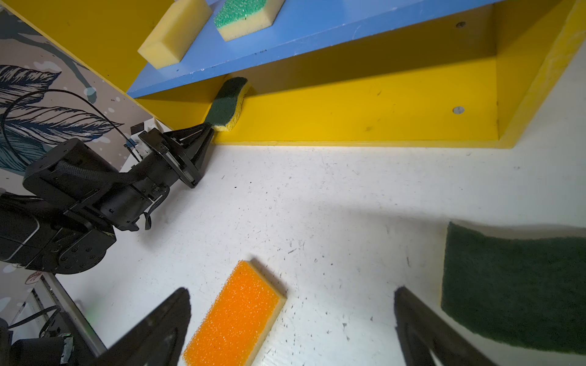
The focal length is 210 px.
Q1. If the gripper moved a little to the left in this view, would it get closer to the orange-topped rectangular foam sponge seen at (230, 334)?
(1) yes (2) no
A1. 1

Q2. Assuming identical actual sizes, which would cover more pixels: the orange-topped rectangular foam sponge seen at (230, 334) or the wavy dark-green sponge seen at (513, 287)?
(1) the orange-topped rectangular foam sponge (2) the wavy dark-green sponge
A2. 2

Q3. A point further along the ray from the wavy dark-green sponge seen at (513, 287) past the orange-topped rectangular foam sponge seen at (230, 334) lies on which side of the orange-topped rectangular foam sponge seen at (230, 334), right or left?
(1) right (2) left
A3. 2

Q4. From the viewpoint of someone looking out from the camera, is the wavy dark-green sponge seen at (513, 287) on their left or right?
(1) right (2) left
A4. 1

